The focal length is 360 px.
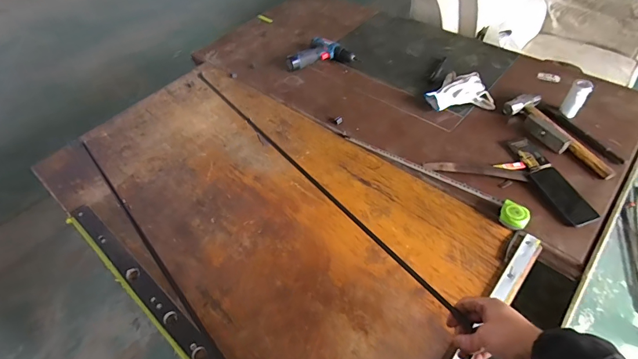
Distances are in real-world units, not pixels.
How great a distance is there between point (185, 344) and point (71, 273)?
4.164 feet

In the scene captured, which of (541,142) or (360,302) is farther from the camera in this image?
(541,142)

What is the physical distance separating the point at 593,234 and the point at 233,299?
77.9 cm

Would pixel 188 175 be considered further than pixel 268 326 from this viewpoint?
Yes

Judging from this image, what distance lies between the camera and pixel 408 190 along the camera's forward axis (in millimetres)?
891

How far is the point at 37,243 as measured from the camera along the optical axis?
161.4 centimetres

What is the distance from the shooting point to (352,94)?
1.138 metres

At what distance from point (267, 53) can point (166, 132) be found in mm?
469

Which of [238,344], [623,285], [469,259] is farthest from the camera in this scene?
[623,285]

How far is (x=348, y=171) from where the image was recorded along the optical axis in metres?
0.945

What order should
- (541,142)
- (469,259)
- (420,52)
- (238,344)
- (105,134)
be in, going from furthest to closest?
(420,52) → (105,134) → (541,142) → (469,259) → (238,344)

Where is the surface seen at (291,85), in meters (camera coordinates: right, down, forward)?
(-0.091, -0.311, 1.194)

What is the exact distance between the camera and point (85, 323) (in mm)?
1555

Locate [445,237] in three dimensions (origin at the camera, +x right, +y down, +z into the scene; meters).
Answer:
(0.282, 0.128, 0.800)

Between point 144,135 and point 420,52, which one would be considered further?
point 420,52

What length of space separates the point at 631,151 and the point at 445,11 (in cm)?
89.0

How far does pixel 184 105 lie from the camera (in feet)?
3.872

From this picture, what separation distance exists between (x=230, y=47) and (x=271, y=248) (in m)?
0.869

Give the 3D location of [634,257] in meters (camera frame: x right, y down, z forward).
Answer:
(1.305, 0.320, 1.487)

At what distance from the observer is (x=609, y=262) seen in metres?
1.497

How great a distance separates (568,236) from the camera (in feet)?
2.540

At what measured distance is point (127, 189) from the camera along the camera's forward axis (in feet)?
3.129

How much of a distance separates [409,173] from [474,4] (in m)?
1.024
